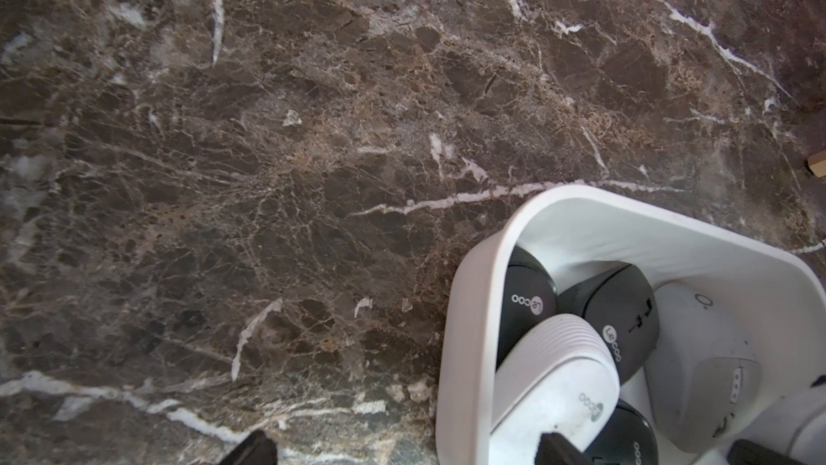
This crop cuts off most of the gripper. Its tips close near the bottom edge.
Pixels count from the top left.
To reach the white mouse at pixel (557, 380), the hand has to go right.
